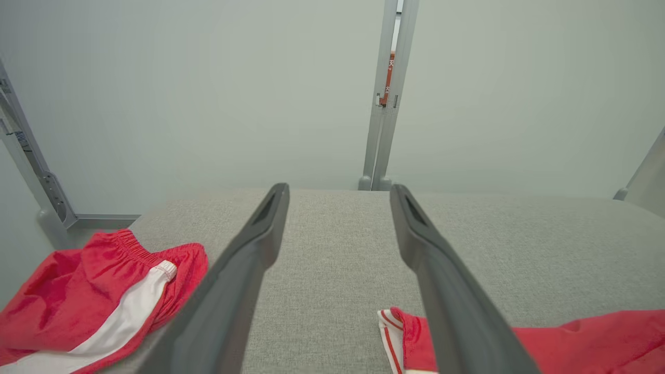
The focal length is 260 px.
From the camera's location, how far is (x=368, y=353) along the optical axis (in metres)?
0.242

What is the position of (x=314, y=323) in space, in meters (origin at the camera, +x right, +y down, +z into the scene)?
(-0.018, 0.152, 0.263)

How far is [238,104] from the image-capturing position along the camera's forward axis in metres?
0.705

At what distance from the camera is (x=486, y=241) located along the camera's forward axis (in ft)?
1.265

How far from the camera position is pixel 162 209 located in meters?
0.445

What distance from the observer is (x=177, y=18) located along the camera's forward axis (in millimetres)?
597

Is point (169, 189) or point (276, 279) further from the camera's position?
point (169, 189)

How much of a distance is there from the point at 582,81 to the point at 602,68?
0.070 m

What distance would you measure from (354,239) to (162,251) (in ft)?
0.841

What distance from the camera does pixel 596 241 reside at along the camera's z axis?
40.7cm

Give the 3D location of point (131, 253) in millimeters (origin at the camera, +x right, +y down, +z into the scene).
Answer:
(-229, 85, 281)

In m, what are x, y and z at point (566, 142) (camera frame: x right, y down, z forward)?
(0.776, -0.121, 0.812)

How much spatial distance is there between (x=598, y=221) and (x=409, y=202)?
616 millimetres

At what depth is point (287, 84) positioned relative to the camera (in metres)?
0.689

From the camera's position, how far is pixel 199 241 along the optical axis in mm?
362

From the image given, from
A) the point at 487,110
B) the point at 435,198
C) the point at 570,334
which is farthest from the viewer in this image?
the point at 487,110

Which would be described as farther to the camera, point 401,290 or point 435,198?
point 435,198

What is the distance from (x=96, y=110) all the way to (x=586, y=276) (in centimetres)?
112.2

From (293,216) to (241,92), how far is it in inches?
17.45

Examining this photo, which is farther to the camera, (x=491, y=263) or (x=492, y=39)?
(x=492, y=39)

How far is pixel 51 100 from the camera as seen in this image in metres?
0.660

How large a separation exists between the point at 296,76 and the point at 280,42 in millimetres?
88

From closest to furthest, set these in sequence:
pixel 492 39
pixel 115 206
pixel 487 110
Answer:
pixel 492 39, pixel 487 110, pixel 115 206
